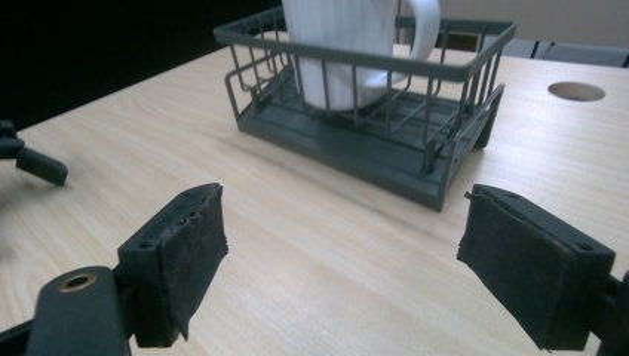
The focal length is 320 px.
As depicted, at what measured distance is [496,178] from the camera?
0.25 meters

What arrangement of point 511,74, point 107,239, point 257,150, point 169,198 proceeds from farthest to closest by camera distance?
point 511,74 → point 257,150 → point 169,198 → point 107,239

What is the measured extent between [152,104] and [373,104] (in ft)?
1.03

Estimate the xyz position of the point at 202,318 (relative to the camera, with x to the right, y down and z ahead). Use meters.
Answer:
(-0.066, 0.083, 0.190)

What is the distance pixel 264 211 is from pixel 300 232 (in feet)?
0.12

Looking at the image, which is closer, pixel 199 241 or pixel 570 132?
pixel 199 241

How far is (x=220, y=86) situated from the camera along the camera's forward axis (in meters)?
0.46

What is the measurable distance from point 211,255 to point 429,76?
0.505 ft

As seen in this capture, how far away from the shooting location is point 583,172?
247 millimetres

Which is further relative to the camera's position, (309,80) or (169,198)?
(169,198)

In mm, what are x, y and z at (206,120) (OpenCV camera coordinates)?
(-127, -69, 384)

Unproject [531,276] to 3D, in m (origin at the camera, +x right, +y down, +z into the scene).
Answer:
(0.049, 0.022, 0.072)

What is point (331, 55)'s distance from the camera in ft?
0.72

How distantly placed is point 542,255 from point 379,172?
0.18 m

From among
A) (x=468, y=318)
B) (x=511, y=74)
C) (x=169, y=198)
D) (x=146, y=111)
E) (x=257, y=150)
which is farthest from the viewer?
(x=146, y=111)

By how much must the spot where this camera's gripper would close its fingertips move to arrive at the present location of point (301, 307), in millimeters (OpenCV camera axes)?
(-16, 67, 76)

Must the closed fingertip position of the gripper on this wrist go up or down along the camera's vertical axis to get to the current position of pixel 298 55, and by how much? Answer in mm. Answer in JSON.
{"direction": "up", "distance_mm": 101}

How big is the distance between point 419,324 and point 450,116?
163 mm

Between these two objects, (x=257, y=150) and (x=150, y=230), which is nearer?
(x=150, y=230)

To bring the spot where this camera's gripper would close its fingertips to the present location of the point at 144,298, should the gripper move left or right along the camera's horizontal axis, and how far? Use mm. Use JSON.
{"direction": "left", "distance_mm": 43}

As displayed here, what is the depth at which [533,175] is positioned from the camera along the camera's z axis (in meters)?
0.25

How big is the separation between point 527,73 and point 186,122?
42.0 centimetres

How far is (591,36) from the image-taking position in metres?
1.25

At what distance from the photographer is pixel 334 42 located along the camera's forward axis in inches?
8.77

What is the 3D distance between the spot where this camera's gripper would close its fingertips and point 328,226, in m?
0.12

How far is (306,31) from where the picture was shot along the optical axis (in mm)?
227

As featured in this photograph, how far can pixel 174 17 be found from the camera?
0.86 m
